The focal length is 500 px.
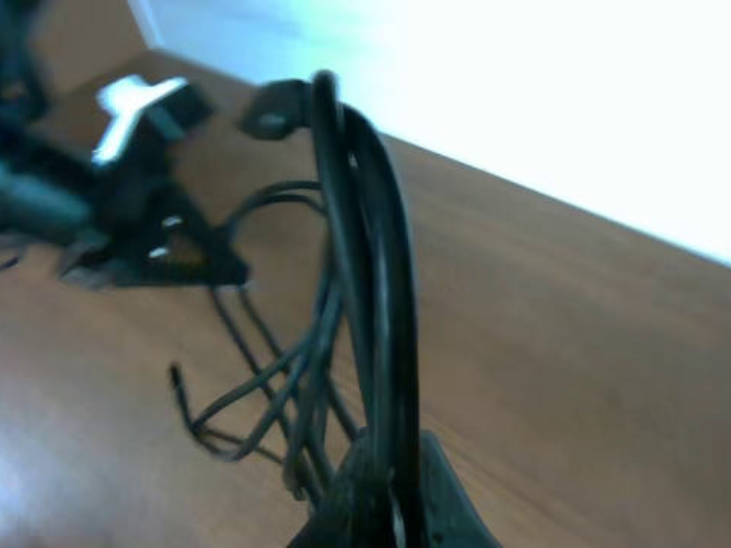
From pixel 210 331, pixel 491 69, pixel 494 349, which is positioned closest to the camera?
pixel 494 349

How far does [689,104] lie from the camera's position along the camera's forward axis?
51.3 cm

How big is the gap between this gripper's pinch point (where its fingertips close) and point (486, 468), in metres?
0.416

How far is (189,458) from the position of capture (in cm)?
49.5

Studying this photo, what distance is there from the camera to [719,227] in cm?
57.8

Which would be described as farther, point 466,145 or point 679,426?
point 466,145

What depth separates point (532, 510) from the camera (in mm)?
439

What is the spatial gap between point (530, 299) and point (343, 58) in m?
0.471

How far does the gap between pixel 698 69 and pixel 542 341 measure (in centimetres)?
33.2

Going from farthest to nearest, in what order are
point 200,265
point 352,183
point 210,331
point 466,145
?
point 466,145
point 210,331
point 200,265
point 352,183

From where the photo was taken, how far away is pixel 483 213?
0.684m

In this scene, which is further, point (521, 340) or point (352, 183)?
point (521, 340)

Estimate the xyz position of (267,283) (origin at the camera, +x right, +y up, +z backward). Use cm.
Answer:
(-12.1, -1.2, -63.0)

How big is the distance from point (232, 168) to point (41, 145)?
1.728 ft

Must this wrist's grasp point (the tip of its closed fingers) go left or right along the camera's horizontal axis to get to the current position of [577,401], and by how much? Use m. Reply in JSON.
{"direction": "right", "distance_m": 0.215}

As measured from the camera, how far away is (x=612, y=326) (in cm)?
55.4

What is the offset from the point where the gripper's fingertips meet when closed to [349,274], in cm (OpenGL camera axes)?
(-1.0, 3.5, 1.0)

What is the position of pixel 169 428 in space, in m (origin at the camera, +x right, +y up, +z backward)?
(-0.197, -0.157, -0.516)

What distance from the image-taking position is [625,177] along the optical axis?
2.011ft

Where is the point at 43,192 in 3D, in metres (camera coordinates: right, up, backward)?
(-0.160, 0.041, -0.258)

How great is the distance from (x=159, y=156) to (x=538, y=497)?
419 mm

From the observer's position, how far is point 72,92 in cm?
94.5

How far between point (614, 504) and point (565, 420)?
86mm

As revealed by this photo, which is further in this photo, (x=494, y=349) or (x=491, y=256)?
(x=491, y=256)

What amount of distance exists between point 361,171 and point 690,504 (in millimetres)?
510

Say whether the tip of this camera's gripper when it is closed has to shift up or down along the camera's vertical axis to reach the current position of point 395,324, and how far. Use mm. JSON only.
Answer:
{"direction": "up", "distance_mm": 26}

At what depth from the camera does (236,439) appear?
503 mm
